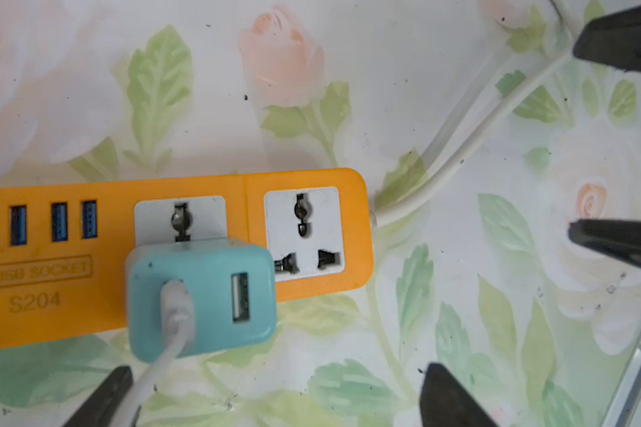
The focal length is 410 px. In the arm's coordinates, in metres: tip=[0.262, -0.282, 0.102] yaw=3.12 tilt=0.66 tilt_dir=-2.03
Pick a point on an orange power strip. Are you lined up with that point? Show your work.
Orange power strip: pixel (36, 291)
Spot straight below the gripper: (259, 358)
Offset right in the image ≈ -0.066 m
Offset up in the image ≈ 0.015 m
Image right, in the arm's axes = (cos(yaw), sin(yaw)) = (cos(3.12), sin(3.12)) = (-1.000, 0.022)
Image up, in the arm's axes = (-sin(yaw), cos(yaw)) = (-0.022, -1.000)
Move = offset right * image right + offset up * image up = -0.066 * (-1.000, 0.022) + 0.015 * (-0.022, -1.000) = (0.066, -0.016) m
Target = tip + move = (0.262, -0.282) + (0.066, -0.016) = (0.328, -0.298) m
Distance to move = sqrt(0.066^2 + (-0.016)^2) = 0.068 m
Lined up (within 0.02 m)? 0.068 >= 0.02, so no
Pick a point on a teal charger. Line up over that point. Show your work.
Teal charger: pixel (224, 270)
Spot straight below the gripper: (259, 358)
Offset right in the image ≈ -0.011 m
Offset up in the image ≈ 0.024 m
Image right, in the arm's axes = (cos(yaw), sin(yaw)) = (cos(3.12), sin(3.12)) = (-1.000, 0.022)
Image up, in the arm's axes = (-sin(yaw), cos(yaw)) = (-0.022, -1.000)
Move = offset right * image right + offset up * image up = -0.011 * (-1.000, 0.022) + 0.024 * (-0.022, -1.000) = (0.010, -0.024) m
Target = tip + move = (0.262, -0.282) + (0.010, -0.024) = (0.272, -0.306) m
Distance to move = sqrt(0.010^2 + (-0.024)^2) = 0.026 m
Lined up to begin with (within 0.02 m)? 0.026 >= 0.02, so no
